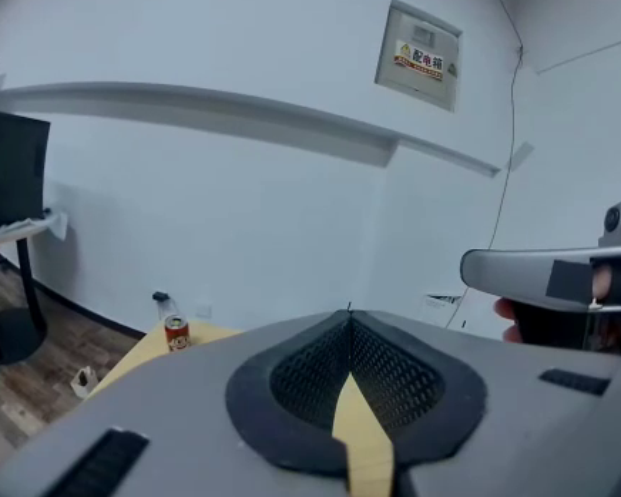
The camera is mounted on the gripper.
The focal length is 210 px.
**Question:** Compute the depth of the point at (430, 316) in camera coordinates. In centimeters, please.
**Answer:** 111.4 centimeters

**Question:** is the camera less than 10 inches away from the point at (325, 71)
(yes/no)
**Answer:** No

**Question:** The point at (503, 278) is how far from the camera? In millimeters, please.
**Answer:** 88 millimeters

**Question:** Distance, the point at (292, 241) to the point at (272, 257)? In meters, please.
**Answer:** 0.129 meters

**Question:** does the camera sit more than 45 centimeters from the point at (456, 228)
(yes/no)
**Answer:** Yes

